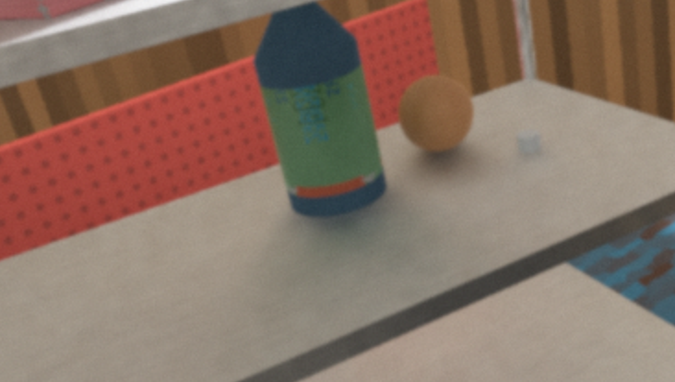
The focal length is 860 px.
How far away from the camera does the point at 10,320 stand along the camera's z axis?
54.2cm

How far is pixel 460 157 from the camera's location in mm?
626

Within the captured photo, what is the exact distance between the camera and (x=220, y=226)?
0.605 metres

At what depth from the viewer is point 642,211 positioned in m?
0.501

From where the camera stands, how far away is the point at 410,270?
19.28 inches

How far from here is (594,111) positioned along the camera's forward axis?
654 mm

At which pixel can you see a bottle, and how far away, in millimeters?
[319, 111], 551 millimeters
